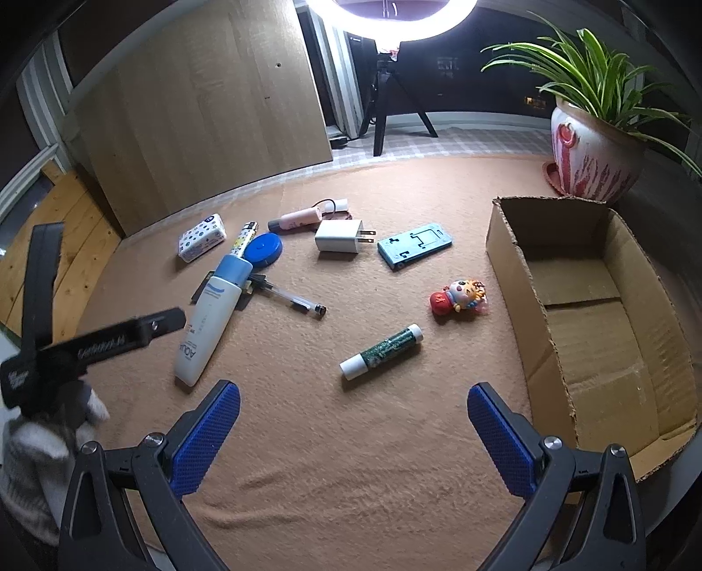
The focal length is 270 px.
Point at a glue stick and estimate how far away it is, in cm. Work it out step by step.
Location: (408, 337)
Edges: (343, 373), (421, 331)
Apparent size = sqrt((421 - 343)^2 + (373 - 331)^2) = 89 px
True size ≈ 7.1 cm
Depth = focal length * true size / apparent size = 270 * 7.1 / 89 = 21.5 cm
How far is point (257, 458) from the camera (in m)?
0.189
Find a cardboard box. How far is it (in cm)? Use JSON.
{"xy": [564, 251], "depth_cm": 23.5}
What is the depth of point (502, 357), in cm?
19.9
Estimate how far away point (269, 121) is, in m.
0.380
